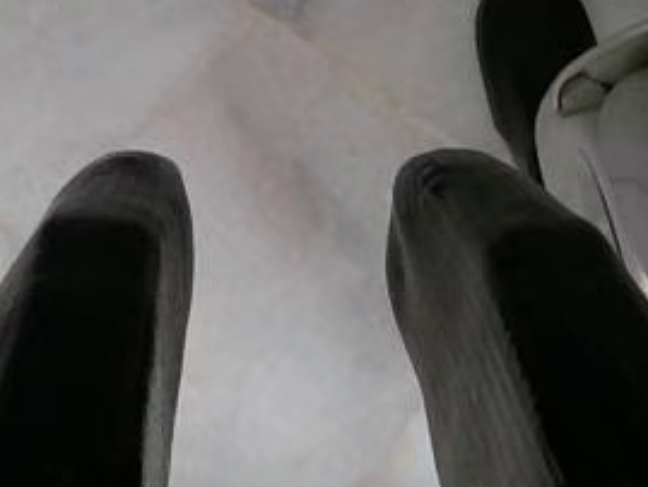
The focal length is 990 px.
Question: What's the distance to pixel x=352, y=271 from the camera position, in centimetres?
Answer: 68.2 cm

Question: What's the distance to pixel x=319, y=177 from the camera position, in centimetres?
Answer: 67.2 cm

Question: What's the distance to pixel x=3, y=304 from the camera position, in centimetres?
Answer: 6.9 cm

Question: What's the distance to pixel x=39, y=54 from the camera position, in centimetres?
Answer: 67.0 cm

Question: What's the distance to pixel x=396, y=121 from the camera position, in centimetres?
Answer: 66.1 cm

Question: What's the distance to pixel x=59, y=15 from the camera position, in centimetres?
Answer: 66.3 cm

